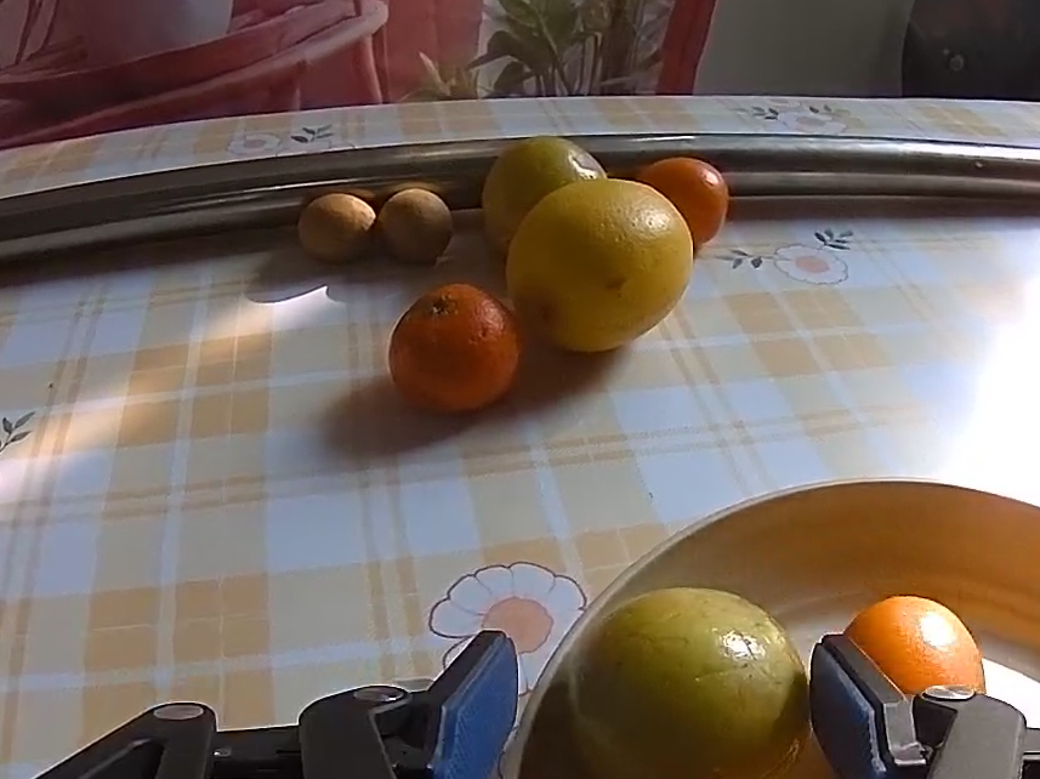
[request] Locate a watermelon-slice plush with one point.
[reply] I can't see the watermelon-slice plush here.
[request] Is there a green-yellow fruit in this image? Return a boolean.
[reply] true
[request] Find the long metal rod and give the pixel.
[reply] (x=66, y=211)
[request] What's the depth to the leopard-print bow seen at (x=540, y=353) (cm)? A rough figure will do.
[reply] I can't see the leopard-print bow here.
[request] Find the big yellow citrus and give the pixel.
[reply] (x=600, y=266)
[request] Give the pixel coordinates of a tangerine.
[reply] (x=454, y=347)
